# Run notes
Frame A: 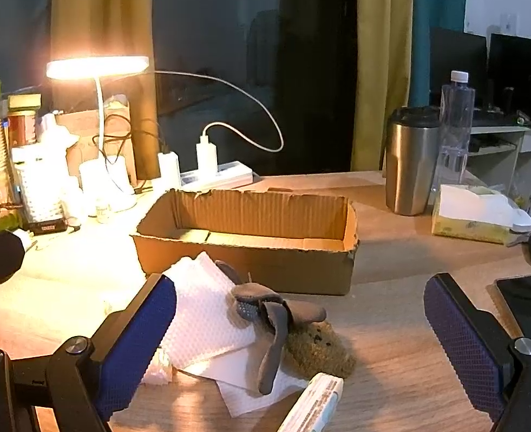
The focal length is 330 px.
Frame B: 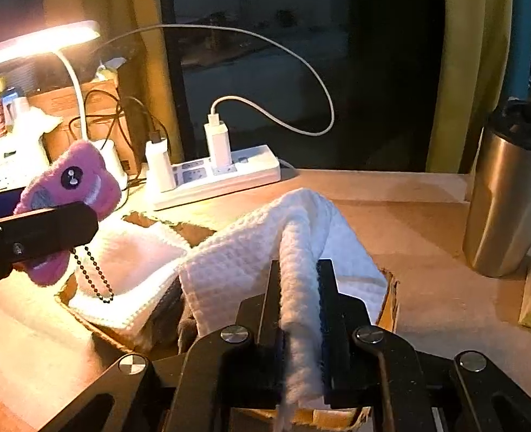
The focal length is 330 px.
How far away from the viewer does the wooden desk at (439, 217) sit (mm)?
~371 millimetres.
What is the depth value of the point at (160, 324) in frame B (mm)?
~261 millimetres.
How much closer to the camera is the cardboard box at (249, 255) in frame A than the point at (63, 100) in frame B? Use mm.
70 millimetres.
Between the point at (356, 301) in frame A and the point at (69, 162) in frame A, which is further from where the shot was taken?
The point at (69, 162) in frame A.
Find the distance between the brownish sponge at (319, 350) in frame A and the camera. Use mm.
~262 millimetres.
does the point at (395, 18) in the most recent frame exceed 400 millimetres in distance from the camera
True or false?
True.
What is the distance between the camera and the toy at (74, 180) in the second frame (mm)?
~135 millimetres.
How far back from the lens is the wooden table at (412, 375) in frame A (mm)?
~261 millimetres.
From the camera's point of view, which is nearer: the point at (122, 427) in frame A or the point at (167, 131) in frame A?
The point at (122, 427) in frame A.
